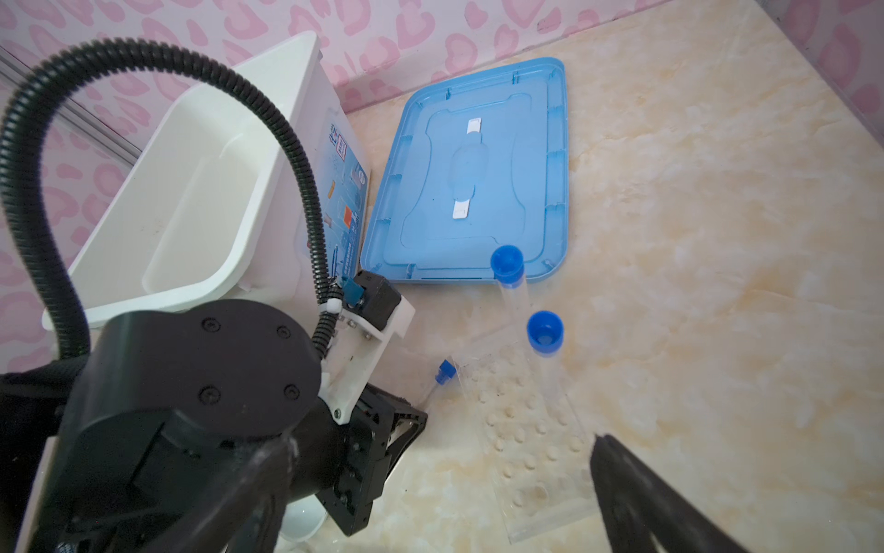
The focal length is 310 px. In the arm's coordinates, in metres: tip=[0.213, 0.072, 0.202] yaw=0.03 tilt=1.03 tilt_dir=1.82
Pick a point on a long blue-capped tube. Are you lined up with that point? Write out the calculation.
Long blue-capped tube: at (544, 327)
Going straight down, the gripper lands at: (519, 461)
Gap right in the picture: about 0.037 m
Gap up in the picture: about 0.047 m
Picture right, in the arm's axes = (cos(yaw), sin(yaw)) = (cos(0.03), sin(0.03)) = (1.000, 0.030)
Picture up, in the arm's axes = (-sin(yaw), cos(yaw)) = (-0.030, 1.000)
Move = gap right * picture right + gap up * picture up = 0.037 * (1.000, 0.030) + 0.047 * (-0.030, 1.000) = (0.036, 0.048) m
New position = tip + move = (0.213, 0.072) + (0.036, 0.048) = (0.249, 0.120) m
Distance to move = sqrt(0.036^2 + 0.048^2) = 0.060 m
Lined up (within 0.02 m)? 0.060 >= 0.02, so no
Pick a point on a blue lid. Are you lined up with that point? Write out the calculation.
Blue lid: at (474, 183)
Going straight down, the gripper lands at: (519, 461)
Gap right in the picture: about -0.016 m
Gap up in the picture: about 0.291 m
Picture right, in the arm's axes = (cos(yaw), sin(yaw)) = (cos(0.03), sin(0.03)) = (1.000, 0.030)
Picture up, in the arm's axes = (-sin(yaw), cos(yaw)) = (-0.030, 1.000)
Move = gap right * picture right + gap up * picture up = -0.016 * (1.000, 0.030) + 0.291 * (-0.030, 1.000) = (-0.025, 0.291) m
New position = tip + move = (0.213, 0.072) + (-0.025, 0.291) = (0.188, 0.363) m
Distance to move = sqrt((-0.025)^2 + 0.291^2) = 0.292 m
Lined up (within 0.02 m)? 0.292 >= 0.02, so no
